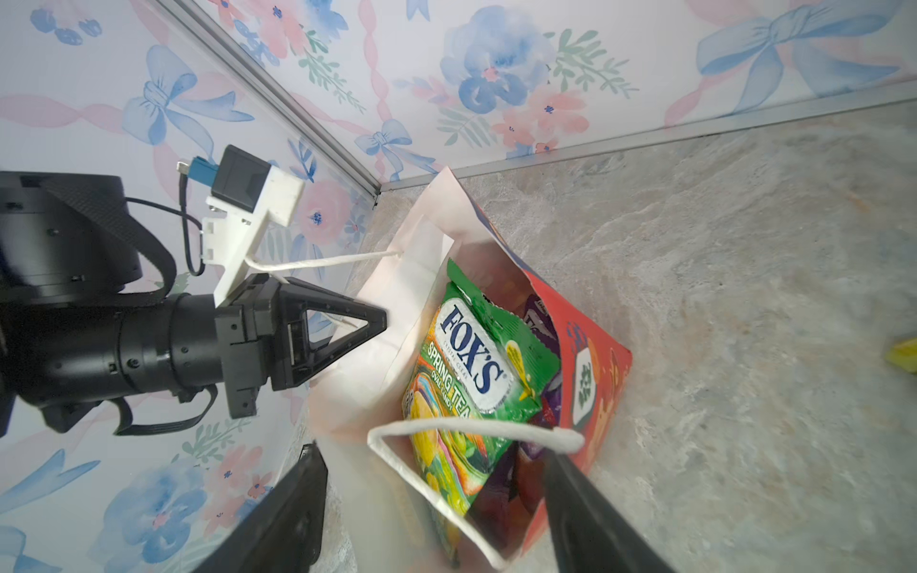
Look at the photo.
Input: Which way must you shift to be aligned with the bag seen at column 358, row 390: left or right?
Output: Left.
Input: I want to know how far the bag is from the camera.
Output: 0.256 meters.
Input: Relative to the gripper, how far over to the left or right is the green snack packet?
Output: 0.035 meters right.
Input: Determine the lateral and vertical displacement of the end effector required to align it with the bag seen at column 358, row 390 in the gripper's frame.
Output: 0.057 meters left / 0.096 meters down.
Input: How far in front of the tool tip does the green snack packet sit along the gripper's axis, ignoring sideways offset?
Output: 0.100 meters.
